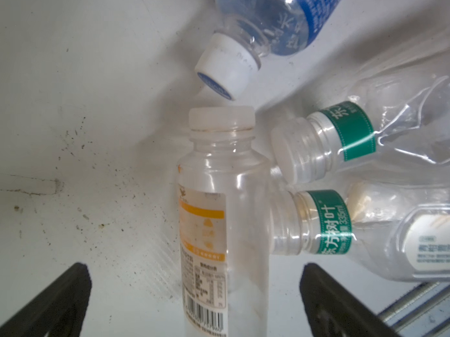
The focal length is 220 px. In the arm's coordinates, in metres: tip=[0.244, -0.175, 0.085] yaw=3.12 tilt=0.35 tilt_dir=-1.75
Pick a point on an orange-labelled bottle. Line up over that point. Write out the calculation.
Orange-labelled bottle: pixel (222, 194)
Spot straight below the gripper: (191, 243)
Offset right in the picture ≈ 0.016 m
Offset up in the picture ≈ 0.028 m
Picture right, in the arm's axes = (cos(yaw), sin(yaw)) = (cos(3.12), sin(3.12)) = (-1.000, 0.022)
Picture up, in the arm's axes = (-sin(yaw), cos(yaw)) = (-0.022, -1.000)
Move = offset right * picture right + offset up * picture up = 0.016 * (-1.000, 0.022) + 0.028 * (-0.022, -1.000) = (-0.017, -0.028) m
Goal = tip + move = (0.244, -0.175) + (-0.017, -0.028) = (0.227, -0.203) m
Length of the move = sqrt((-0.017)^2 + (-0.028)^2) = 0.033 m
Lined up already (within 0.02 m)? 0.033 >= 0.02, so no
